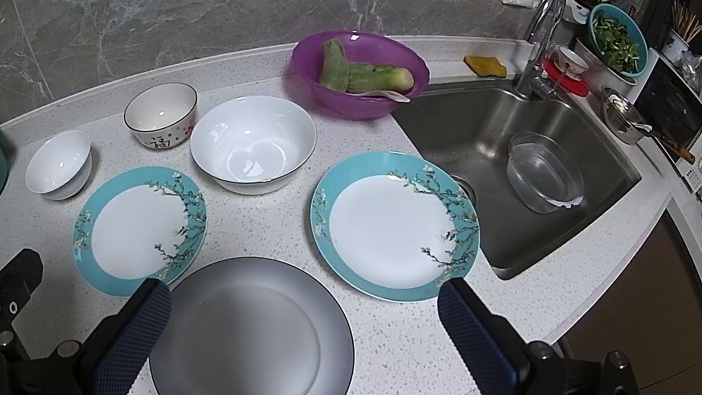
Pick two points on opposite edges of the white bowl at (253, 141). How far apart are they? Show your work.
Real size ≈ 14.5 cm
Edge pixels: (217, 181), (287, 100)
Size in the image = √((287 − 217)² + (181 − 100)²) = 107 px
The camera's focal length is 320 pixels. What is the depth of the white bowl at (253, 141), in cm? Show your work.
Depth = focal length × real size ÷ size in the image = 320 × 14.5 ÷ 107 = 43.4 cm
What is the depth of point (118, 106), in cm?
49.1
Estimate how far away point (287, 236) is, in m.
0.371
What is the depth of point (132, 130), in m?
0.391
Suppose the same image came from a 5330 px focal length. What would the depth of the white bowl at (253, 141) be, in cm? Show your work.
Depth = focal length × real size ÷ size in the image = 5330 × 14.5 ÷ 107 = 722.3 cm
